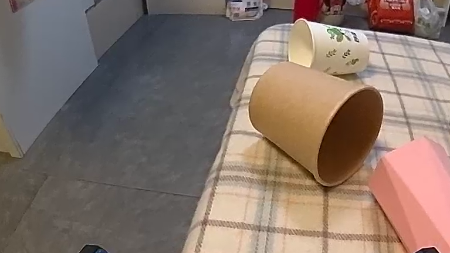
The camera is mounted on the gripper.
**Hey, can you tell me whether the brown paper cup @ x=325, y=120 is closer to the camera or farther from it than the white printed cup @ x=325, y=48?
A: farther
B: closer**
B

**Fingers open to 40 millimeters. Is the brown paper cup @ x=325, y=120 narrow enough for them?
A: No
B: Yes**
A

